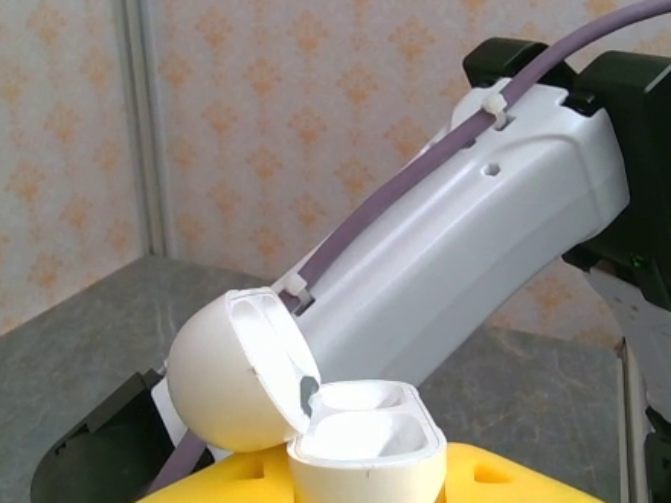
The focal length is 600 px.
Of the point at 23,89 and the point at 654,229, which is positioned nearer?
the point at 654,229

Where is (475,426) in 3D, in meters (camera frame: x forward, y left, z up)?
(0.592, -0.140, -0.175)

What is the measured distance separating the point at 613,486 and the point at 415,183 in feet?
1.449

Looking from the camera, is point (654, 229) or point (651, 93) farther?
point (654, 229)

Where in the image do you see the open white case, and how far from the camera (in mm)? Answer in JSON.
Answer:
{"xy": [363, 483], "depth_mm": 69}

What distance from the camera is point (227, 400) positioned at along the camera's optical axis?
0.072m

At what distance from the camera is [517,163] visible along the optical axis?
199 mm

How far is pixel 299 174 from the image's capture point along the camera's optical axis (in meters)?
0.867

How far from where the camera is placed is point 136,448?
198 millimetres

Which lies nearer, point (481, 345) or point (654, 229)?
point (654, 229)

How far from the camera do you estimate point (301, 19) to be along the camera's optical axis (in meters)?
0.782

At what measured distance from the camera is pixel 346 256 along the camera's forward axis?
0.672 ft

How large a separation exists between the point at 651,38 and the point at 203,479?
71.9 centimetres

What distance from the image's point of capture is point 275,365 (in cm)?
7.6

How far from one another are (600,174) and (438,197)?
0.059 metres

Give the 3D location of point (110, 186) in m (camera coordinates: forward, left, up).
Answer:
(0.905, 0.333, 0.096)

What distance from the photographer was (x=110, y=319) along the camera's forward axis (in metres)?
0.776

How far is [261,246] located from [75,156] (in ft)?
0.951
